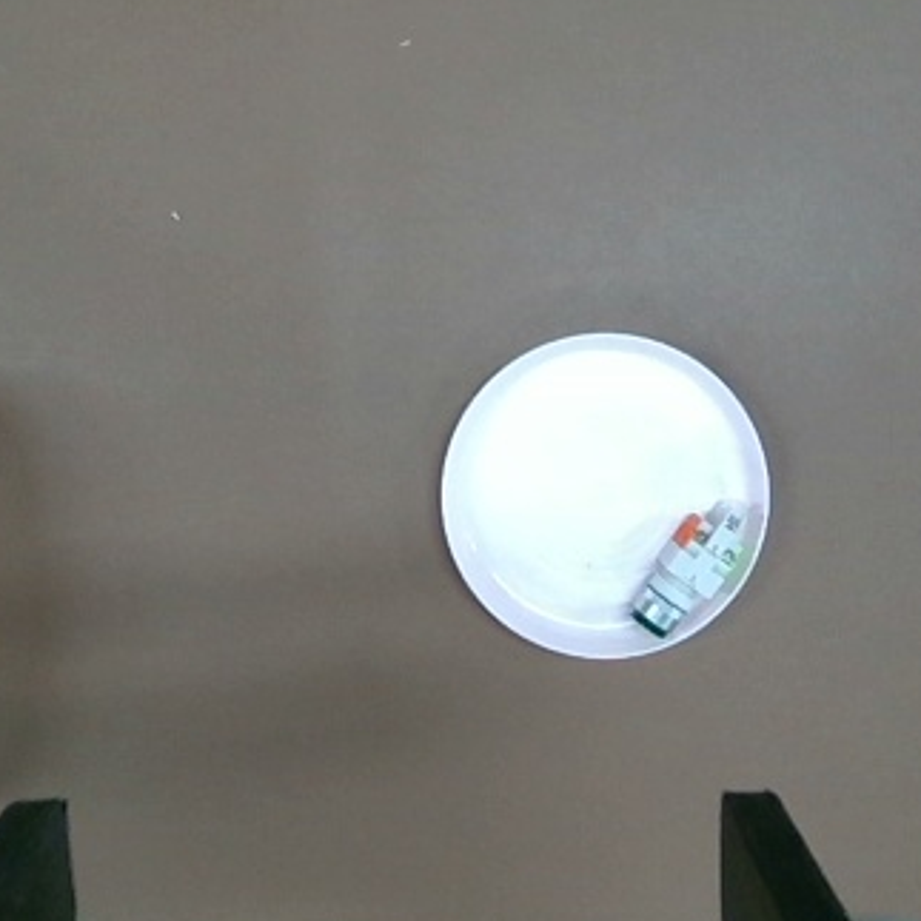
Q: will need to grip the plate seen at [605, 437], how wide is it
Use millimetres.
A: Just about 184 mm.
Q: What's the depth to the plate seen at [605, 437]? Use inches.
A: I'd say 25.0 in.
